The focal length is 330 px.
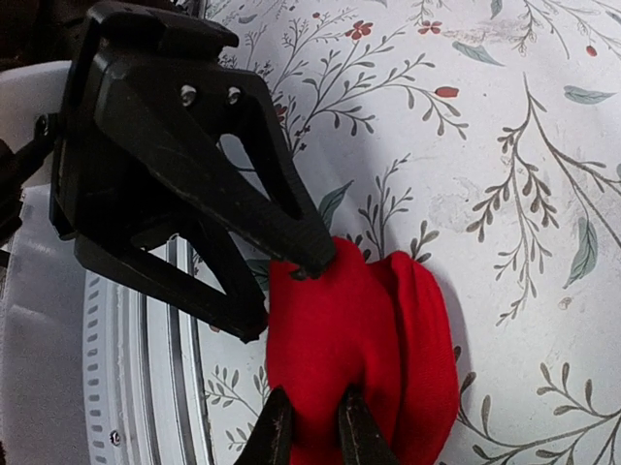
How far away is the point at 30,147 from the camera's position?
8.0 centimetres

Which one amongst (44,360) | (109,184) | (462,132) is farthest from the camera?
(44,360)

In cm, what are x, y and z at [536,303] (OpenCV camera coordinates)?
(7.5, 2.5, 9.2)

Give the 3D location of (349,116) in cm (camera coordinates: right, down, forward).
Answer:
(1.9, -5.6, 15.6)

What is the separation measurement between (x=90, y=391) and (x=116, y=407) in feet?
0.131

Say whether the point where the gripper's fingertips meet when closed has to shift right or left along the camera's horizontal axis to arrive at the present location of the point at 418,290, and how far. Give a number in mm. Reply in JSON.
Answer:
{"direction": "right", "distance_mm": 35}

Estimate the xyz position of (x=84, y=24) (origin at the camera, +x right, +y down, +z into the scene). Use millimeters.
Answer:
(-69, -62, 70)

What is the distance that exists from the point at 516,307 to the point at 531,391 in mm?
29

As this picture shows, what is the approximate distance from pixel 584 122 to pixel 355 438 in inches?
5.62

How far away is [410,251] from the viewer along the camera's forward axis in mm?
120

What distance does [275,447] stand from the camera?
0.200ft

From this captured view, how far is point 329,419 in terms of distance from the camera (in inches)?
2.99

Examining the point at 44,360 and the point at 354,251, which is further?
the point at 44,360

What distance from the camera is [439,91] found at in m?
0.137

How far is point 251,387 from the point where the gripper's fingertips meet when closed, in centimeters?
4.8

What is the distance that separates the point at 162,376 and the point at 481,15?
26.6 centimetres

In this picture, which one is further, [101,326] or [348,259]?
[101,326]

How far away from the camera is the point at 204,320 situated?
0.108 meters

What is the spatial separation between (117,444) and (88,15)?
21.4cm

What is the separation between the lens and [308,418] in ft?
0.247

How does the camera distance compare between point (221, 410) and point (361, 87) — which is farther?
point (361, 87)

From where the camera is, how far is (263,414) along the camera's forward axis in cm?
7.3

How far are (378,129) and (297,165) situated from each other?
0.142 feet

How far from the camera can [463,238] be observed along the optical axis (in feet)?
0.366

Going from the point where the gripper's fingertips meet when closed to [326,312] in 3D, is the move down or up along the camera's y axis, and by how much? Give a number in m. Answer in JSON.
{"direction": "up", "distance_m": 0.030}

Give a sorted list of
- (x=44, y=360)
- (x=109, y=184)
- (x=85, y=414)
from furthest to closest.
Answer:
(x=44, y=360), (x=85, y=414), (x=109, y=184)

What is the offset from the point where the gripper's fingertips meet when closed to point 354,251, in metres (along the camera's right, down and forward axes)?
(0.012, -0.045, 0.014)
